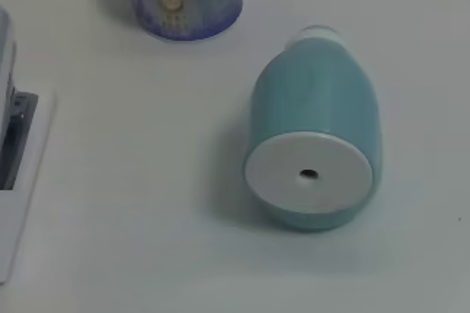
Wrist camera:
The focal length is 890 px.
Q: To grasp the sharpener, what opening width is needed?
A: 62 millimetres
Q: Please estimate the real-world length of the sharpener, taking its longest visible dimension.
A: 101 millimetres
